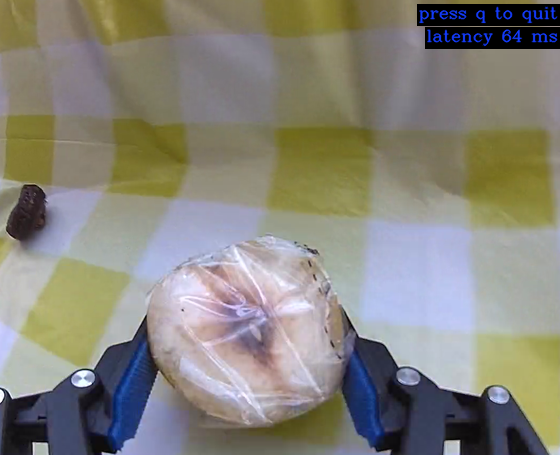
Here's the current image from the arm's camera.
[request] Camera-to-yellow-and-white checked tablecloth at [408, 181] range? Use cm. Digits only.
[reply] 17.0
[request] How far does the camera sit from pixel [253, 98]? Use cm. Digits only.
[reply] 15.8
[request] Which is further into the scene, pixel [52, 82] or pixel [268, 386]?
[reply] pixel [52, 82]
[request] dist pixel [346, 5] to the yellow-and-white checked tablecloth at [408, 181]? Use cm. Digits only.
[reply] 9.7
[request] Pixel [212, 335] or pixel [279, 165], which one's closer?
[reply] pixel [212, 335]
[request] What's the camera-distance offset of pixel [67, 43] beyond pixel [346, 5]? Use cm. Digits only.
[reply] 2.3
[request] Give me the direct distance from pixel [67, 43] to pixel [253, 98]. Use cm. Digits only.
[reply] 12.2
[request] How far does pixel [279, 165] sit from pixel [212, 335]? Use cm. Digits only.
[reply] 11.7
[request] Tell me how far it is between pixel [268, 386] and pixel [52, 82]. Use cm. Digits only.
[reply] 21.7
